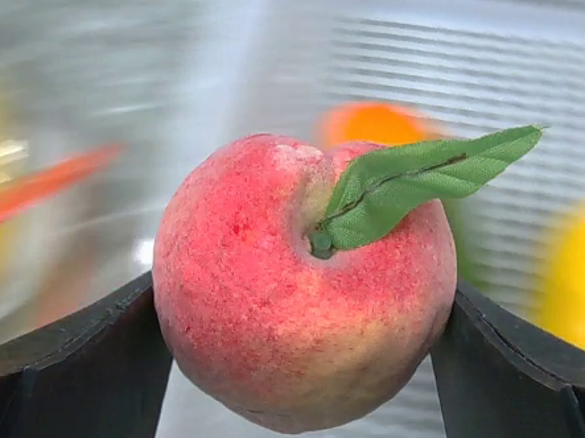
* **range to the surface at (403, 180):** 9.5 cm.
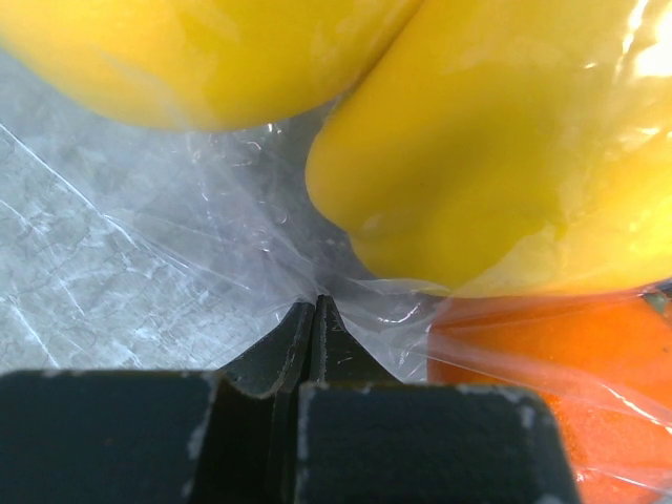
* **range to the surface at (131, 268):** 15.0 cm.
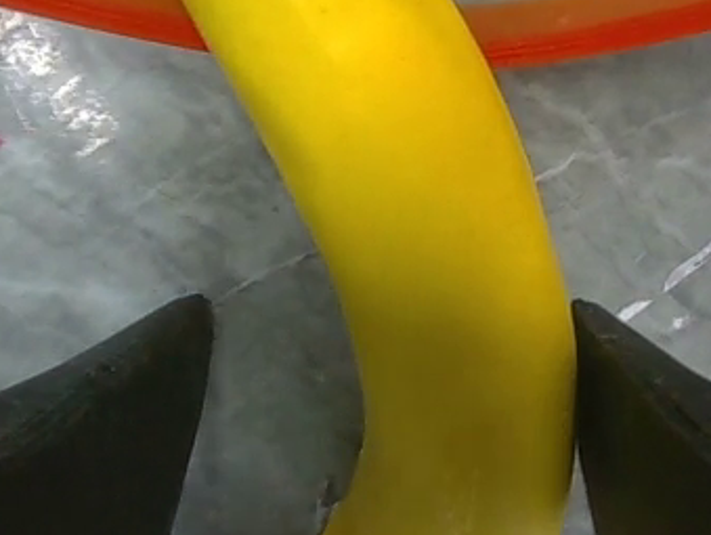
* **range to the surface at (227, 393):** 16.0 cm.
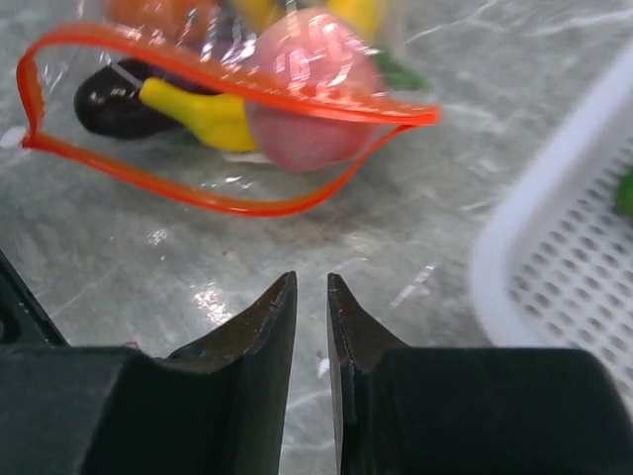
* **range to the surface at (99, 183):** 27.1 cm.
